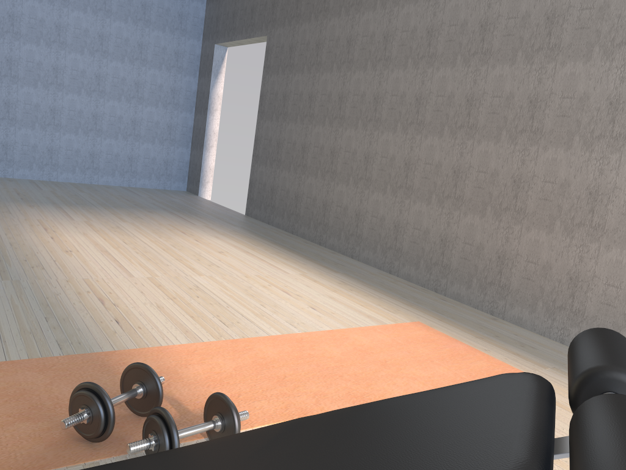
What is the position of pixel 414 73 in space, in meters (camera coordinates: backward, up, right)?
(-4.21, 1.25, 0.79)

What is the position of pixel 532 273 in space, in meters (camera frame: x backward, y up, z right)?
(-3.35, -0.24, 1.35)

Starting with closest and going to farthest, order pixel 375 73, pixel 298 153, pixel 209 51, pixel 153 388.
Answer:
pixel 153 388, pixel 375 73, pixel 298 153, pixel 209 51

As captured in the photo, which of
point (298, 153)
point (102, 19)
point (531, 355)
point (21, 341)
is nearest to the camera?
point (21, 341)

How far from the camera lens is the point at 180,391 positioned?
1.94 meters

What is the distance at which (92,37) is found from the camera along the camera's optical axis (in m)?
6.83

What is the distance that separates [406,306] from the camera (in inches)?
138

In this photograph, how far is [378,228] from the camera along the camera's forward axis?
4.51 meters

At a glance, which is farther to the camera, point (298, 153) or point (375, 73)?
point (298, 153)

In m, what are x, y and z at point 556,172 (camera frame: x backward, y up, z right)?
(-3.23, 0.37, 1.45)

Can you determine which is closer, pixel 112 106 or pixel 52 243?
pixel 52 243

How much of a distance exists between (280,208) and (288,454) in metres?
5.12

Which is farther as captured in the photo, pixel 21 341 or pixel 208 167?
pixel 208 167

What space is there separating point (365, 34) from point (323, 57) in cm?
62

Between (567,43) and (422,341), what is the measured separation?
1952 mm

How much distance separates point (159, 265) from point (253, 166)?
2.90 metres

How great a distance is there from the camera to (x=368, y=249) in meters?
4.61

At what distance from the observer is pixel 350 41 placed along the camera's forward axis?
487cm

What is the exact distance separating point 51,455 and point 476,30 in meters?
3.54

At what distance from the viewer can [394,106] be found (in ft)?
14.4

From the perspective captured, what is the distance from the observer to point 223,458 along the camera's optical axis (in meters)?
0.81

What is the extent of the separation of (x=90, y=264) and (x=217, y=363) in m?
1.59

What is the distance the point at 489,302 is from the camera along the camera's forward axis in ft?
11.8
